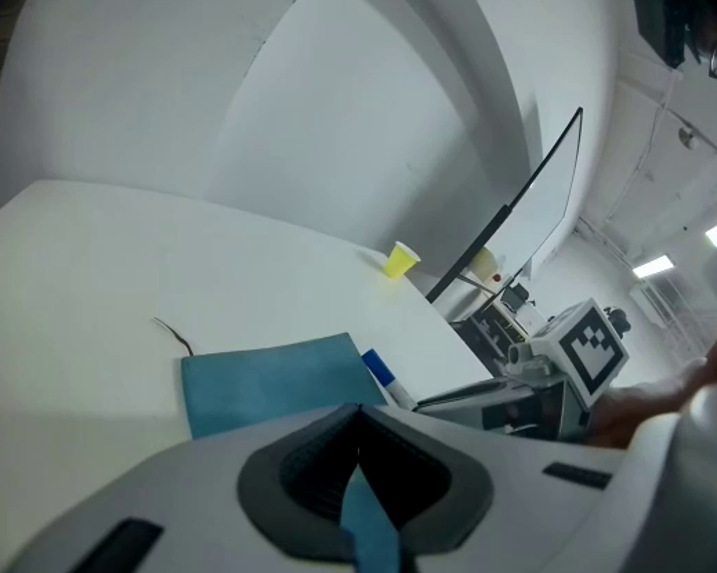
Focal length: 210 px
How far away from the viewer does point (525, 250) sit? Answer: Approximately 47.2 inches.
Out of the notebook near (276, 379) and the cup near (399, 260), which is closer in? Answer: I'd say the notebook.
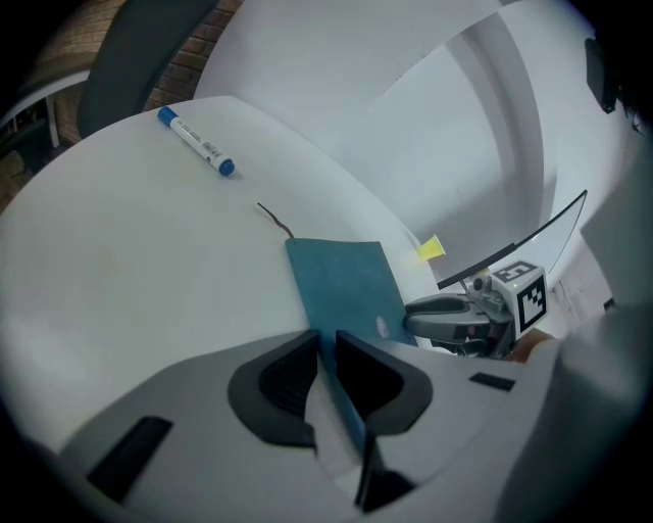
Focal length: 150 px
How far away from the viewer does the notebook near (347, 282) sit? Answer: Approximately 6.2 inches.
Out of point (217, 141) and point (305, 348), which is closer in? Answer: I'd say point (305, 348).
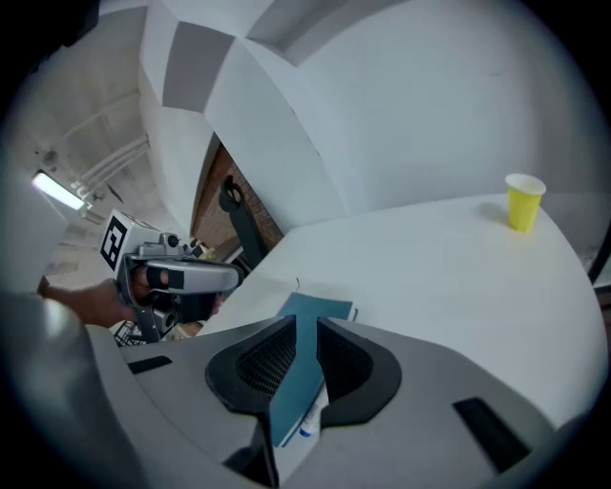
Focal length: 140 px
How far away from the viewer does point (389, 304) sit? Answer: Approximately 7.1 inches.
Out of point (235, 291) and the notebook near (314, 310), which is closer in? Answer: I'd say the notebook near (314, 310).
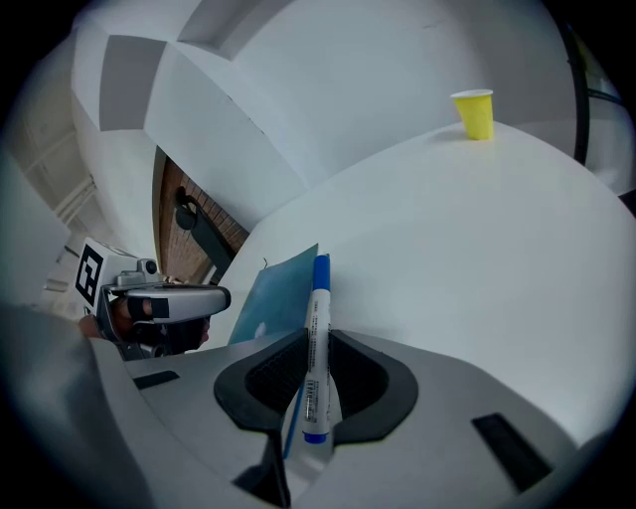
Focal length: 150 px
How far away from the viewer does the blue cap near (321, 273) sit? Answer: Approximately 5.3 inches.
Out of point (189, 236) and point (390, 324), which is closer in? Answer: I'd say point (390, 324).
